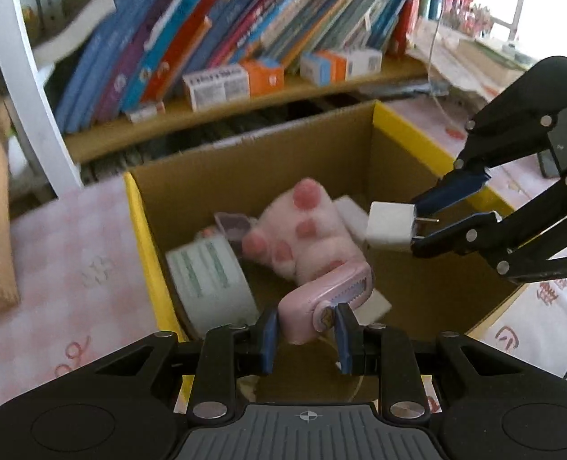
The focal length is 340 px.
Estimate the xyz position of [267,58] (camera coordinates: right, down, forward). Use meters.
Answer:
(-0.030, -0.274, 0.488)

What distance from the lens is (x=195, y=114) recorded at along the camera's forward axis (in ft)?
1.451

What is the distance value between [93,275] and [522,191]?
548 mm

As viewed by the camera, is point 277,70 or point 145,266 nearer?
point 145,266

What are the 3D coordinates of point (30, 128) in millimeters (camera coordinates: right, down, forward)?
(-314, -122, 313)

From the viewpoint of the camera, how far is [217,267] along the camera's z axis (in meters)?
0.215

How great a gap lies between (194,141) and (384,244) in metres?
0.442

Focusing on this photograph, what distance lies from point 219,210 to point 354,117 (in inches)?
5.86

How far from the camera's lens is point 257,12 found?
42.6cm

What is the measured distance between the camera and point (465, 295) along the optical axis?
26.0cm

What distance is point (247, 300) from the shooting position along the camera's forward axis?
21.5 cm

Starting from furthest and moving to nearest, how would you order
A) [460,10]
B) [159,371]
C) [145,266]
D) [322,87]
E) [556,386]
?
[460,10]
[322,87]
[145,266]
[159,371]
[556,386]

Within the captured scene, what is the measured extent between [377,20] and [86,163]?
56.2 centimetres

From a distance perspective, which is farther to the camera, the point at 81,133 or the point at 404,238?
the point at 81,133

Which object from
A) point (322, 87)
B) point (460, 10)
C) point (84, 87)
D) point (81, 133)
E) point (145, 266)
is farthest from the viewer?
point (460, 10)

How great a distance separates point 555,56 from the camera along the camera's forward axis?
12.4 cm

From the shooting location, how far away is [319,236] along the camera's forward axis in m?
0.252

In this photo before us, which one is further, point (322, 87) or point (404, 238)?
point (322, 87)

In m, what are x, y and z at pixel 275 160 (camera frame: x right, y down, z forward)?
(-0.008, -0.059, 0.286)

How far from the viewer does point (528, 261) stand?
0.394 feet

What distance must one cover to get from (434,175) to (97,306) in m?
0.331

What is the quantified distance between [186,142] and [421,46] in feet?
1.479

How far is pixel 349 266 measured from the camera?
16.9 cm
